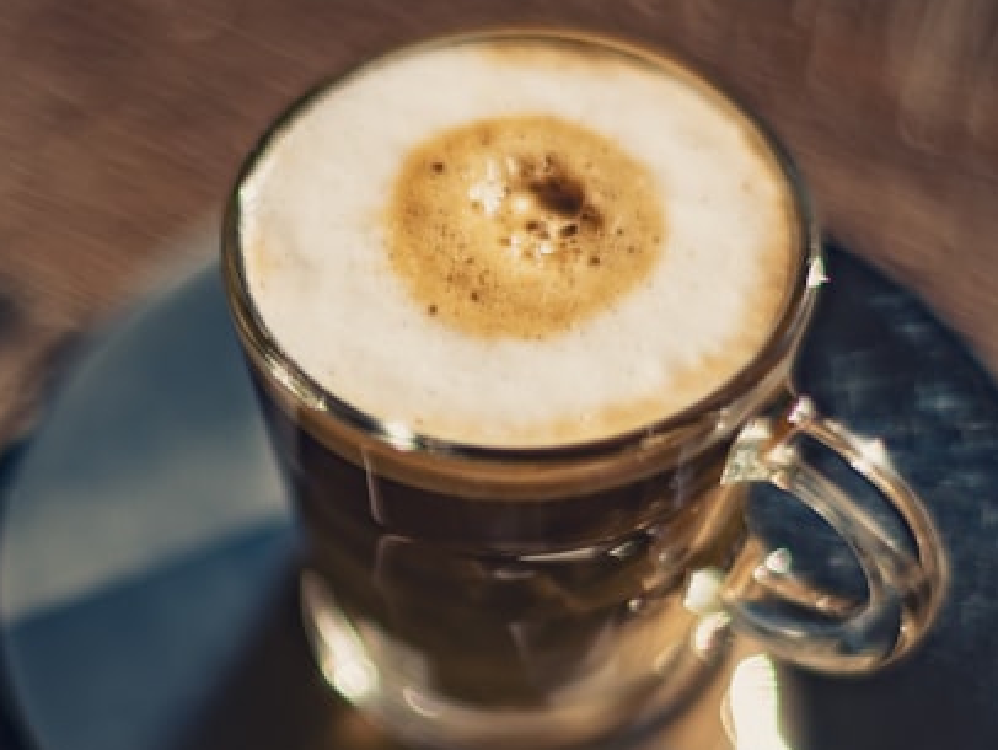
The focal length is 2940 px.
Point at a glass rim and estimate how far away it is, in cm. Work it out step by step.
Location: (556, 453)
Edges: (232, 301), (822, 261)
Span in the image = sqrt((822 - 232)**2 + (301 - 261)**2) = 591 px
Actual span ~ 6.8 cm
Depth = focal length * actual span / span in the image = 2940 * 6.8 / 591 = 33.8 cm
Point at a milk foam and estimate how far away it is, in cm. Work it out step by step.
Location: (573, 360)
Edges: (239, 242), (800, 252)
Span in the image = sqrt((800 - 239)**2 + (252 - 242)**2) = 561 px
Actual span ~ 6.7 cm
Depth = focal length * actual span / span in the image = 2940 * 6.7 / 561 = 35.1 cm
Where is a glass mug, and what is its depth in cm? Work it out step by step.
Location: (549, 394)
Edges: (392, 55), (687, 694)
Span in the image = sqrt((687 - 392)**2 + (694 - 55)**2) = 704 px
Actual span ~ 8.5 cm
Depth = focal length * actual span / span in the image = 2940 * 8.5 / 704 = 35.5 cm
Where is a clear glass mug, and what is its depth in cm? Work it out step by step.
Location: (583, 525)
Edges: (298, 520), (937, 534)
Span in the image = sqrt((937 - 298)**2 + (534 - 520)**2) = 639 px
Actual span ~ 7.9 cm
Depth = focal length * actual span / span in the image = 2940 * 7.9 / 639 = 36.3 cm
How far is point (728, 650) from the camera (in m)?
0.387
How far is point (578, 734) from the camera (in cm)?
38.4
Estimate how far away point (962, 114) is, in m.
0.422
